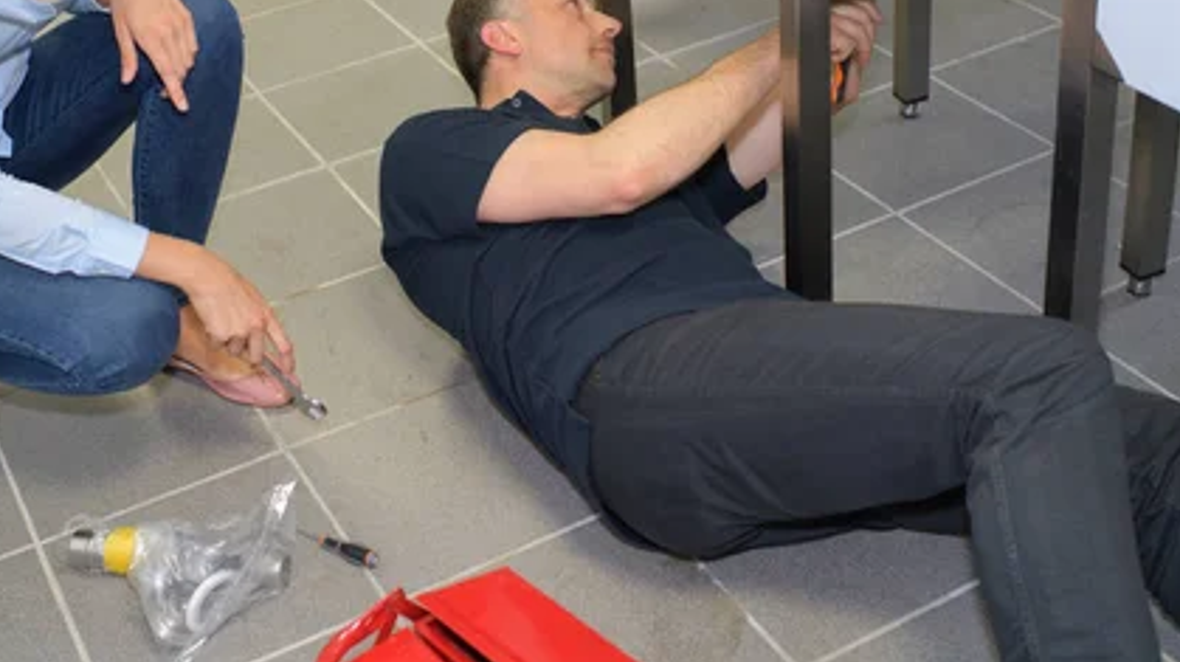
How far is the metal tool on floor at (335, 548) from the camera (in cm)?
168.7
